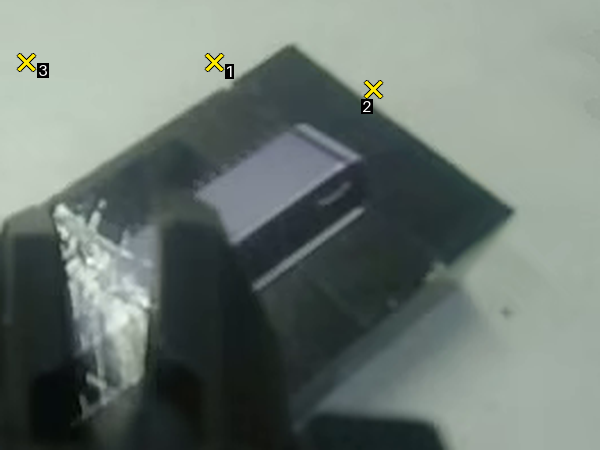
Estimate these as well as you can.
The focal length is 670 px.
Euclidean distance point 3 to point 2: 75 mm
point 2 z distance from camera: 153 mm
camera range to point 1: 151 mm
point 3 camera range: 143 mm
